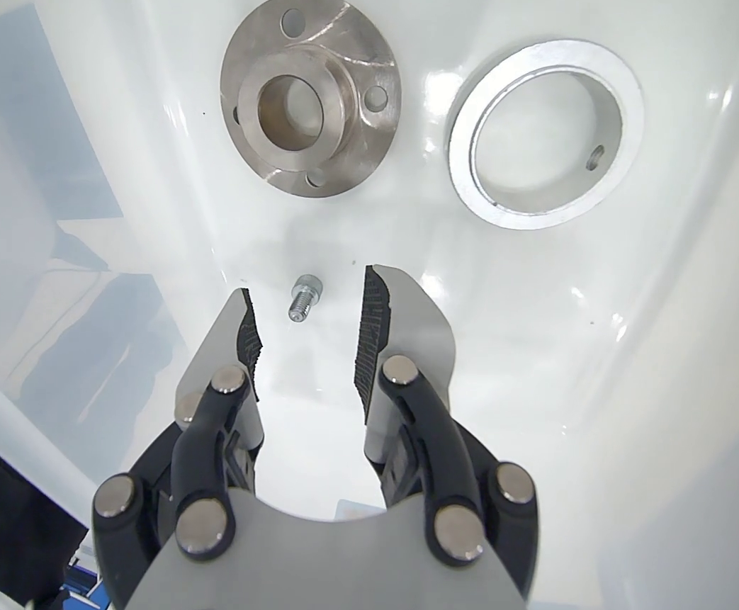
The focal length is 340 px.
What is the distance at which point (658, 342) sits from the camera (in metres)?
0.14

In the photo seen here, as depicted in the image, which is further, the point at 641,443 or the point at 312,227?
the point at 641,443

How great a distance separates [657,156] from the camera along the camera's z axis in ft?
0.33

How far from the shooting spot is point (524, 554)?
0.06m

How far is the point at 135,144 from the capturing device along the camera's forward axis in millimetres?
119

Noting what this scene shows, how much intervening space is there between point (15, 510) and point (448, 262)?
3.117 ft

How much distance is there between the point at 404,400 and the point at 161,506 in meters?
0.06

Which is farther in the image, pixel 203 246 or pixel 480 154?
pixel 203 246

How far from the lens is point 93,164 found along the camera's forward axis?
0.13 meters

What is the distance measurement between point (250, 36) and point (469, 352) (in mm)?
141

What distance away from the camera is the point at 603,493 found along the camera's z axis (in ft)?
0.69

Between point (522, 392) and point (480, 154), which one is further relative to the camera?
point (522, 392)

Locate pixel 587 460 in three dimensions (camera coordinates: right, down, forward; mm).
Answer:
(117, 84, 192)

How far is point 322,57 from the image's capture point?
0.08m

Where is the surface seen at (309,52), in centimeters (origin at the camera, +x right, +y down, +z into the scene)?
(-1.5, -6.2, 7.9)

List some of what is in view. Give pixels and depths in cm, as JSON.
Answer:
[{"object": "flange", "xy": [352, 70], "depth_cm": 8.6}, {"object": "small bolt", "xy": [300, 295], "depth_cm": 14.1}]

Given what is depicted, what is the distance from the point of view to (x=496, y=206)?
103 mm

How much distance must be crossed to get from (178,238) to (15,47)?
0.09 metres
